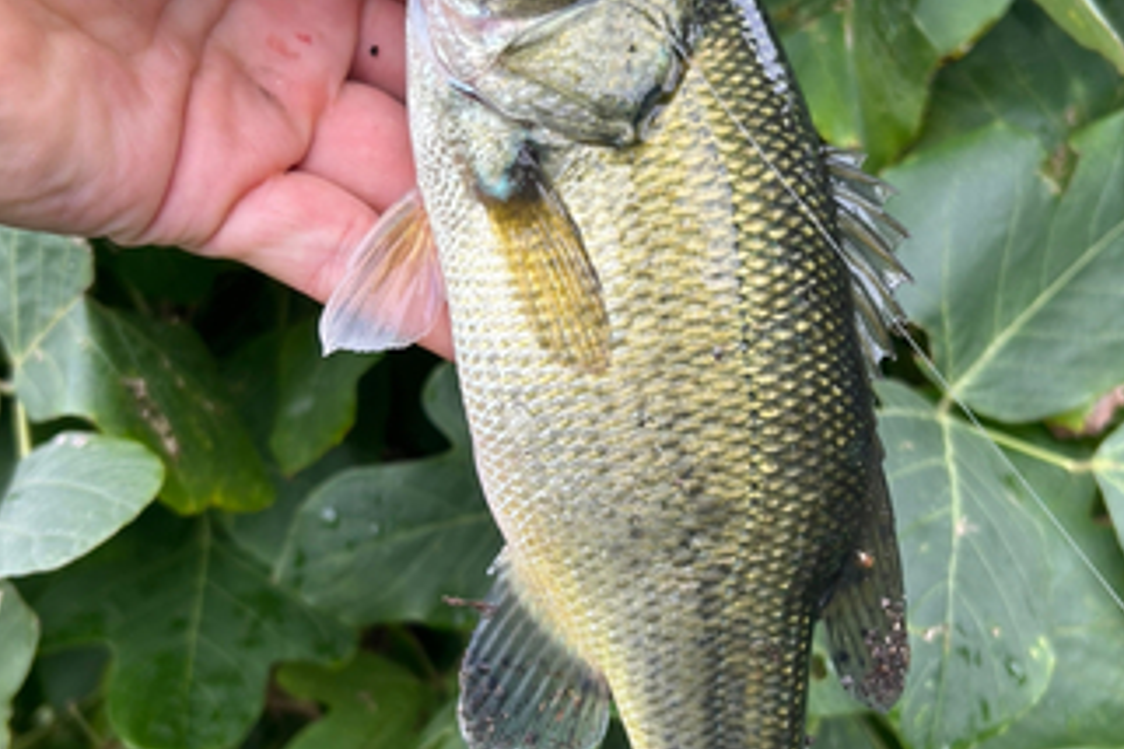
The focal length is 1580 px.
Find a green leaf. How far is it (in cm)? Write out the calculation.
Position in the image: (964, 582)
Edge pixels: (940, 411), (978, 740)
Span in the image = √((978 - 940)² + (740 - 411)²) = 331 px
Real span ≈ 6.6 cm
Depth = focal length · real span / span in the image = 1580 · 6.6 / 331 = 31.5 cm
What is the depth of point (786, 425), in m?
0.259
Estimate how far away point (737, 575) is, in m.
0.264
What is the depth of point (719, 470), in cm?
25.9
